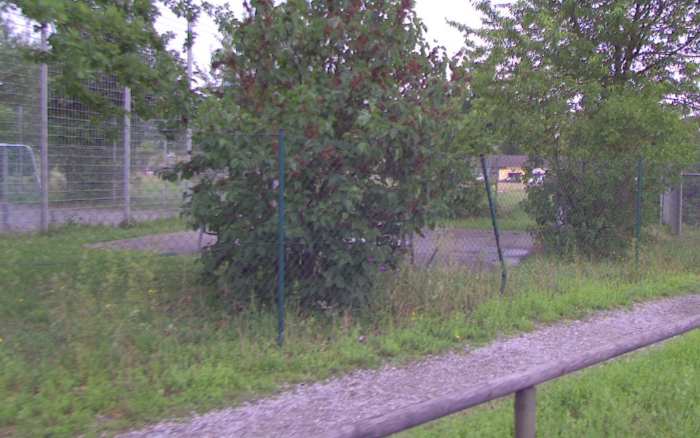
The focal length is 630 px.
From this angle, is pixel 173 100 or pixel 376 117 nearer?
pixel 376 117

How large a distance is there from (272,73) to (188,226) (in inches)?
70.1

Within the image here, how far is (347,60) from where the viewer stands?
6.86 meters

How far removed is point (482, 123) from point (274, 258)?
15.8 m

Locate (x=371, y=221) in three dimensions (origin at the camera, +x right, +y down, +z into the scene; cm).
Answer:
(21, 2, 619)

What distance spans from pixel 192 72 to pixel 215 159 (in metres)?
2.00

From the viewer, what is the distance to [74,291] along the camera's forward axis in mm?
7670

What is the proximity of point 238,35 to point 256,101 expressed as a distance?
723 millimetres

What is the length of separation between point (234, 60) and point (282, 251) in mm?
2482

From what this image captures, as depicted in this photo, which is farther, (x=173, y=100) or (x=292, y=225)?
(x=173, y=100)

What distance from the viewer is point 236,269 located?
6.51 metres

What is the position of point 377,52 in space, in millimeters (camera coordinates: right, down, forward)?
(297, -1741, 6737)

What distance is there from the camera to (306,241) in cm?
598

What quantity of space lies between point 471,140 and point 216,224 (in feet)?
48.3

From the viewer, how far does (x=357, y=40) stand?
616 cm

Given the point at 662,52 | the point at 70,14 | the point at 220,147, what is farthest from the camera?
the point at 662,52

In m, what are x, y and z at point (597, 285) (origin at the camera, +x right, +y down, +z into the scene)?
(3.15, 0.82, 7.84)

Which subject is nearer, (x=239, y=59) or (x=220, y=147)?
(x=220, y=147)

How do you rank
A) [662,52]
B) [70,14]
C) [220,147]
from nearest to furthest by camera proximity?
[220,147] < [70,14] < [662,52]

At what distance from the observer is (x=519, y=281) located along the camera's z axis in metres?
8.56

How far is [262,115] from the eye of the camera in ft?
20.8

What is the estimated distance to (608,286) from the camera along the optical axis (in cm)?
786

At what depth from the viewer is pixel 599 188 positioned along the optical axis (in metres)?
10.5
